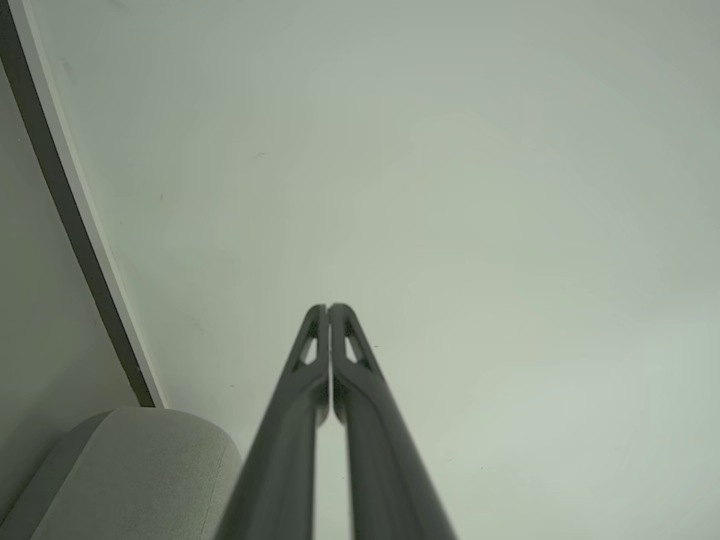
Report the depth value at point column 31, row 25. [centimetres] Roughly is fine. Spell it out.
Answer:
Forty-six centimetres.
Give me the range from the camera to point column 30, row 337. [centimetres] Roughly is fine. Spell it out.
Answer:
Fifty-four centimetres.
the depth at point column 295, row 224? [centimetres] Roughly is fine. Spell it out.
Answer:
Sixty-six centimetres.
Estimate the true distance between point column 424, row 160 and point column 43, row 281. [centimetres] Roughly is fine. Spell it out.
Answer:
Sixty-eight centimetres.
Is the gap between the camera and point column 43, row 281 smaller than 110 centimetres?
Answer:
Yes.
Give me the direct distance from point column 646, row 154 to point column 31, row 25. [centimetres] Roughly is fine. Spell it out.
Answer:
Ninety-five centimetres.
